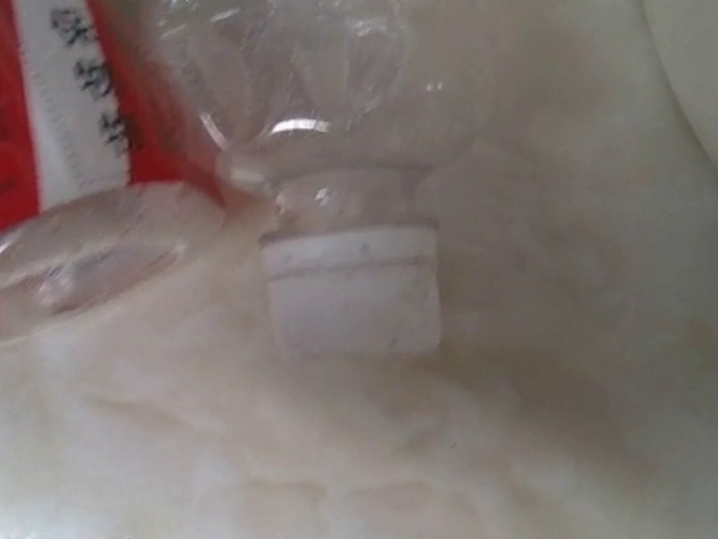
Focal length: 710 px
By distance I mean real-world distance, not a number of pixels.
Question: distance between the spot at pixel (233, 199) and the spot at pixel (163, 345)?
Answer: ~0.037 m

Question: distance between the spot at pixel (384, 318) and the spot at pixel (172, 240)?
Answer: ~0.046 m

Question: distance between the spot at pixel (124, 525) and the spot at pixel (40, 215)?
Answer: ~0.091 m

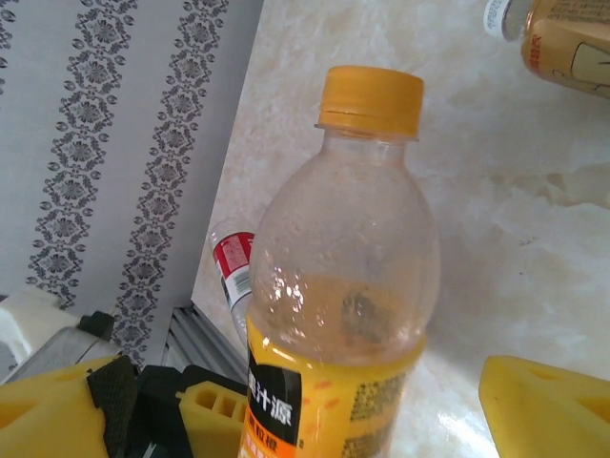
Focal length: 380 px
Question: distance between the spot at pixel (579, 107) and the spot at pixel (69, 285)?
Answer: ~0.678 m

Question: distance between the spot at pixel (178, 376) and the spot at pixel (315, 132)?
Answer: ~0.320 m

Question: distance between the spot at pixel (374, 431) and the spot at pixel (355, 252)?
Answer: ~0.060 m

